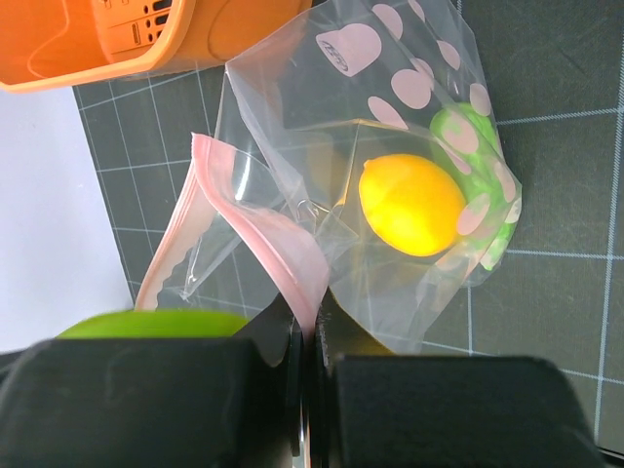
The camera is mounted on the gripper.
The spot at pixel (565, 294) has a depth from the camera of 316 millimetres.
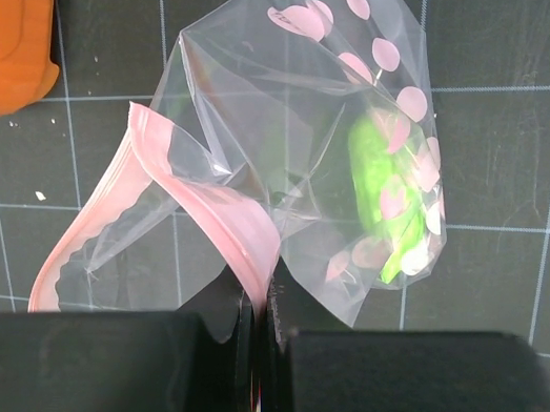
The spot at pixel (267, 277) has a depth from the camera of 107 millimetres.
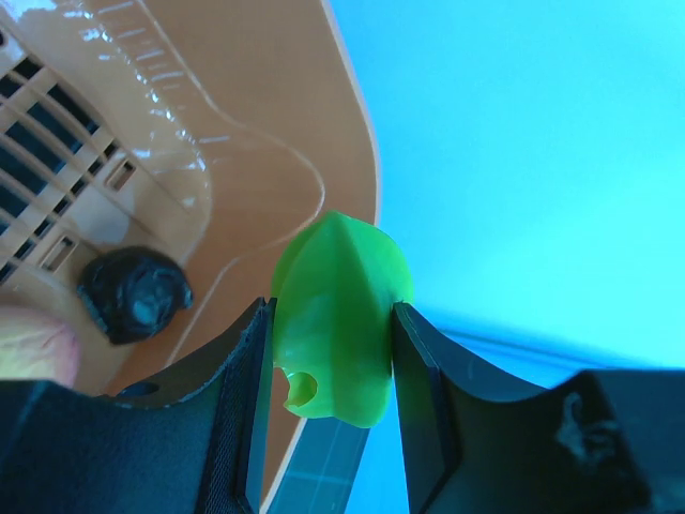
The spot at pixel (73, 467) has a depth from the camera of 39 millimetres.
